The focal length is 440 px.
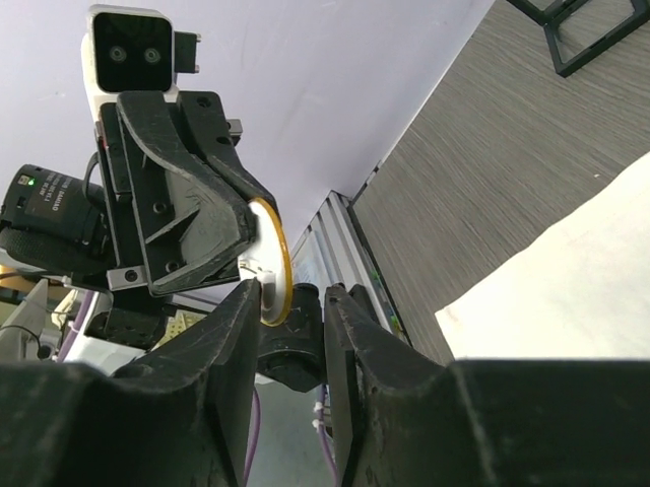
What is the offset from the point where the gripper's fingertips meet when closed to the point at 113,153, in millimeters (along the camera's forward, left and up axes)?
(59, 92, 61)

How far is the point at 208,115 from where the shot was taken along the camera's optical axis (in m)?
0.219

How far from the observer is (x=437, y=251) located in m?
0.457

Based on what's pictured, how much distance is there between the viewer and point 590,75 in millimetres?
368

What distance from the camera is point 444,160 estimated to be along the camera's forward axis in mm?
494

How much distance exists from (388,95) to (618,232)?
1.311 ft

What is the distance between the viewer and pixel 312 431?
21.10 inches

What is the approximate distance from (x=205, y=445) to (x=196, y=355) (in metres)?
0.023

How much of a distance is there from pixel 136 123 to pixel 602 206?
1.016 feet

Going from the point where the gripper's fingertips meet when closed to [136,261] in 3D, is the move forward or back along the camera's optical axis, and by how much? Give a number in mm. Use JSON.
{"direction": "forward", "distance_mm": 64}

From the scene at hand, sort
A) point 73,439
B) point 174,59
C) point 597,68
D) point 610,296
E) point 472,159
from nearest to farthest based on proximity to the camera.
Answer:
1. point 73,439
2. point 174,59
3. point 610,296
4. point 597,68
5. point 472,159

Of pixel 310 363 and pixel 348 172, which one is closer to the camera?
pixel 310 363

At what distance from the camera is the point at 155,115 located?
0.206 meters

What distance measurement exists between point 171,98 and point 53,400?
0.244 metres

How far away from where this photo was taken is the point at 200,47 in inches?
21.58

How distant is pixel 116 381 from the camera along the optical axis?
39mm

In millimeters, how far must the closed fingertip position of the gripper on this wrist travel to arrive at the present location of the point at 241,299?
29

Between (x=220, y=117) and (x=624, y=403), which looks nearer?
(x=624, y=403)

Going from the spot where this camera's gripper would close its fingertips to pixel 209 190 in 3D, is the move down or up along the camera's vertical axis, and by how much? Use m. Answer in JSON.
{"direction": "up", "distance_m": 0.037}

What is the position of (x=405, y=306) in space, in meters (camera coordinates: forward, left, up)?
(0.471, -0.085, -0.067)

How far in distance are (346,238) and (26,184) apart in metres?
0.426

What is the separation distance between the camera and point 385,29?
57.6 centimetres

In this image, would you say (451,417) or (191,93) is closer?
(451,417)

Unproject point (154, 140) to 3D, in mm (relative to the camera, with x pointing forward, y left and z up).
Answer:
(194, 77, 47)

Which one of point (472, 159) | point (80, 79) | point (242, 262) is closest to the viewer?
point (242, 262)

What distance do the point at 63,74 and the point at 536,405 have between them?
24.87 inches

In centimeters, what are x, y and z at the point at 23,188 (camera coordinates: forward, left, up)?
(25.2, 18.1, 3.3)
